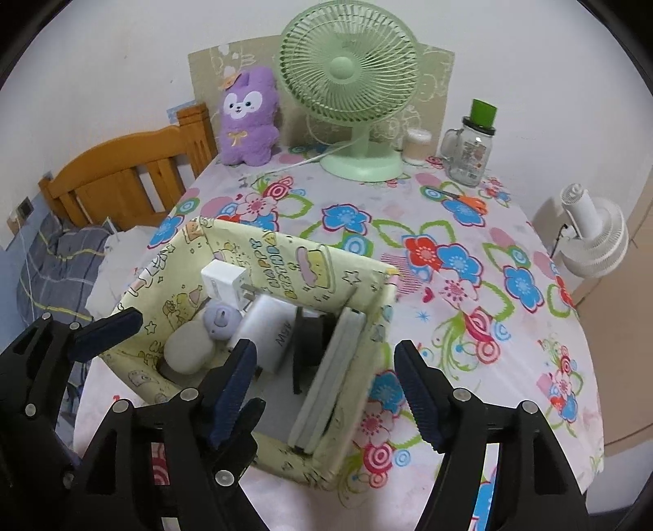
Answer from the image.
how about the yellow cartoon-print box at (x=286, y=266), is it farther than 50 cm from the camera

no

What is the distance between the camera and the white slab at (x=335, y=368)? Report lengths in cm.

18 cm

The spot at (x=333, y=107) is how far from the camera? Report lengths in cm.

31 cm

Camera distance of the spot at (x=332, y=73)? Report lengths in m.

0.25 m

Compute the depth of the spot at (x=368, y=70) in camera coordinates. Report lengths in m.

0.24 m

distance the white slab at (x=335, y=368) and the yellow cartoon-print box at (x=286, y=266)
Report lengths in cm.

9 cm

